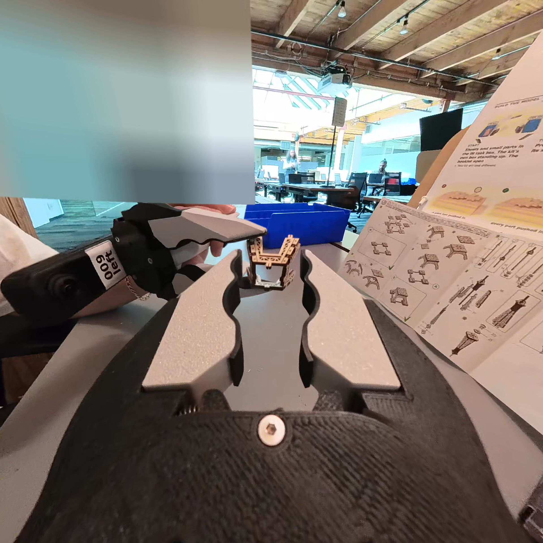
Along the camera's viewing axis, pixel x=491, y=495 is 4.4 centimeters out.
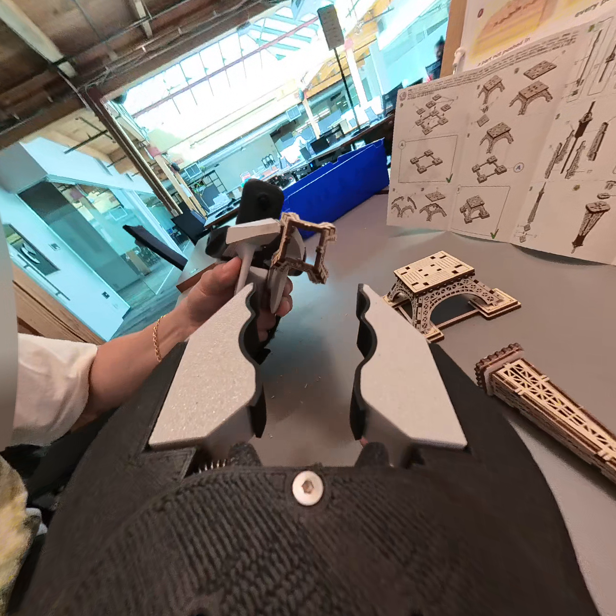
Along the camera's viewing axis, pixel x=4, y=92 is 331.7 centimeters out.
